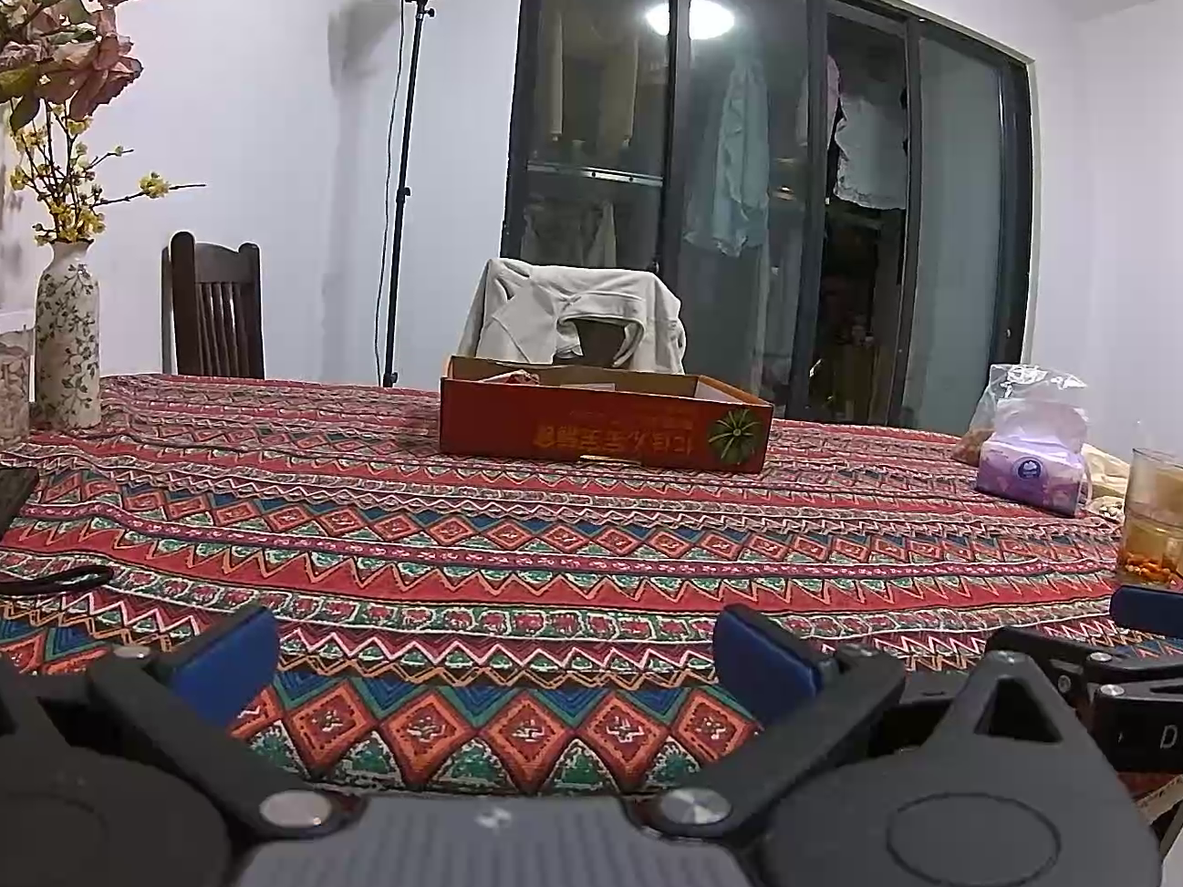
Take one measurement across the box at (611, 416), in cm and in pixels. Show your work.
Actual size ≈ 32.4 cm
Edge pixels: (441, 404), (770, 429)
Size in the image = √((770 − 441)² + (429 − 404)²) = 330 px
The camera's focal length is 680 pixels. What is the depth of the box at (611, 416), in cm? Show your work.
Distance = focal length × actual size / size in the image = 680 × 32.4 / 330 = 66.8 cm
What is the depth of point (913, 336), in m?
2.408
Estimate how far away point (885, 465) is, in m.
0.723
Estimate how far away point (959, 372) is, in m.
2.438
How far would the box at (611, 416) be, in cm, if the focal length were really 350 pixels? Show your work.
Distance = focal length × actual size / size in the image = 350 × 32.4 / 330 = 34.4 cm
